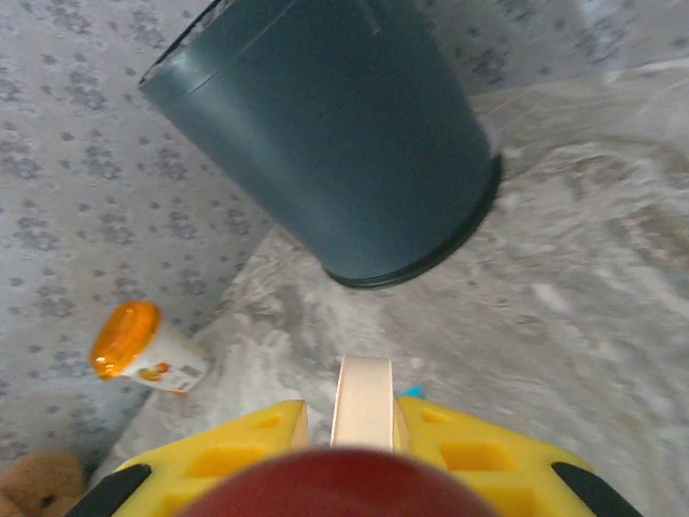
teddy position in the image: (32, 485)
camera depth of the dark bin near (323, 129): 30.5 cm
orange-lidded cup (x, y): (140, 350)
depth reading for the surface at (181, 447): 7.0 cm
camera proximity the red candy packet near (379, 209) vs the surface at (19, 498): no red candy packet in view
